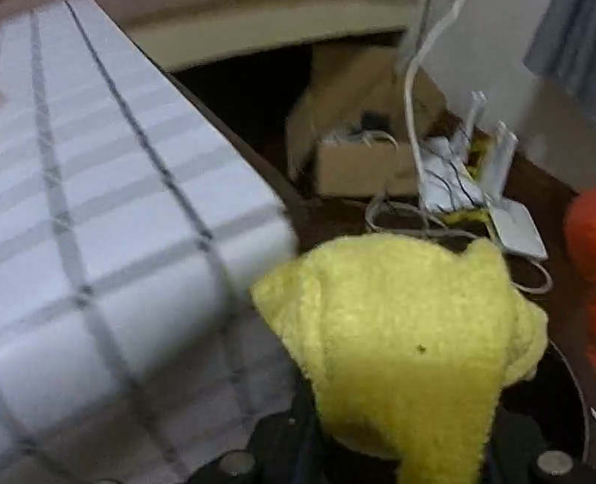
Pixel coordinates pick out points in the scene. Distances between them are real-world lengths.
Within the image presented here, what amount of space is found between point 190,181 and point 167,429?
11.0cm

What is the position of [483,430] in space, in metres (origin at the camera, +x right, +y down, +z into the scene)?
(0.036, 0.038, 0.079)

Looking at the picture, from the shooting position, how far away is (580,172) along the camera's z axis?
0.77 meters

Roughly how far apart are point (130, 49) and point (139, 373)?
9.59 inches

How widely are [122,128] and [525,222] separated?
2.536ft

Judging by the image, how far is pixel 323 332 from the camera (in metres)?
0.10

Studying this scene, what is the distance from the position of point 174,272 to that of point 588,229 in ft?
0.52

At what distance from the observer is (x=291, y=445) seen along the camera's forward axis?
85 mm

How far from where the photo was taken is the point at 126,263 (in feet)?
0.48

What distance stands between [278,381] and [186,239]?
10.5cm

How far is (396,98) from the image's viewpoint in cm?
99.3

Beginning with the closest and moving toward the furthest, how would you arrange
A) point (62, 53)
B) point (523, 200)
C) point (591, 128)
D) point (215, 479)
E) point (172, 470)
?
point (215, 479), point (172, 470), point (62, 53), point (591, 128), point (523, 200)

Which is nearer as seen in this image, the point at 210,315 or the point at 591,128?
the point at 210,315

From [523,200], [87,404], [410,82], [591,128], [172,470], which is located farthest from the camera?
[523,200]

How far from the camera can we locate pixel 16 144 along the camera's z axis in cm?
20.7

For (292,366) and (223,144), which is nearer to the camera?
(223,144)

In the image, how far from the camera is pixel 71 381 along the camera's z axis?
13.5cm

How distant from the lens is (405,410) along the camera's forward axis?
8.6cm

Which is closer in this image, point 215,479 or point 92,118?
point 215,479

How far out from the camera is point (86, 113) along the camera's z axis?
22.4 cm

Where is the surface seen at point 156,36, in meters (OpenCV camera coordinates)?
(-0.238, -0.322, 0.653)

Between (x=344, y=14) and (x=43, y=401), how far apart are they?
0.88 metres

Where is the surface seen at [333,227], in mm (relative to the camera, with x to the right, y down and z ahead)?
(64, -27, 816)
